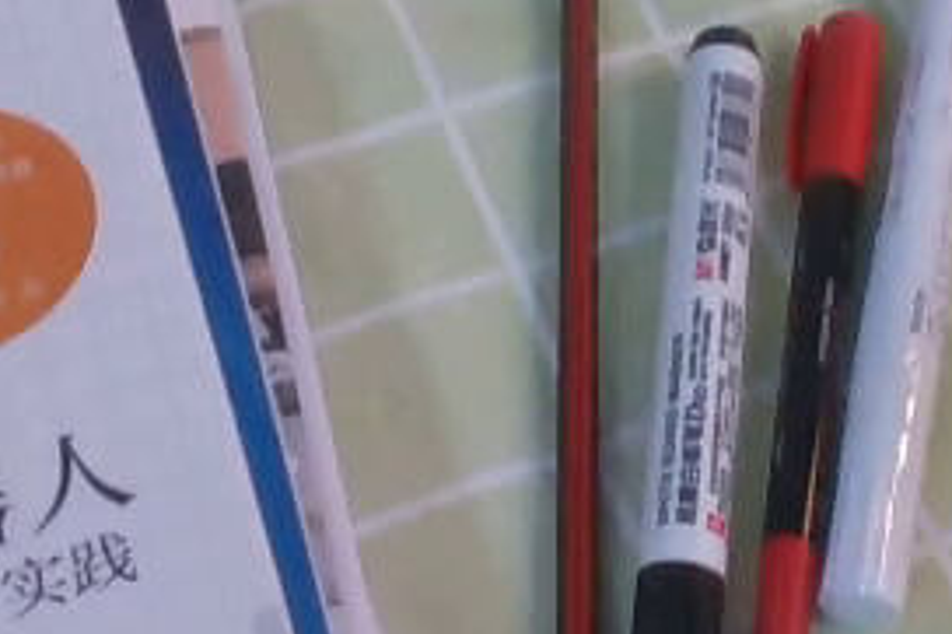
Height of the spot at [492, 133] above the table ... 0mm
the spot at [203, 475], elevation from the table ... 36mm
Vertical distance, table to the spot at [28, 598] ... 36mm
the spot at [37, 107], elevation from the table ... 36mm
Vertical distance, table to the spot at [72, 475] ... 36mm
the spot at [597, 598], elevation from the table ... 0mm
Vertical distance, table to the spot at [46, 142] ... 36mm
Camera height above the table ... 335mm
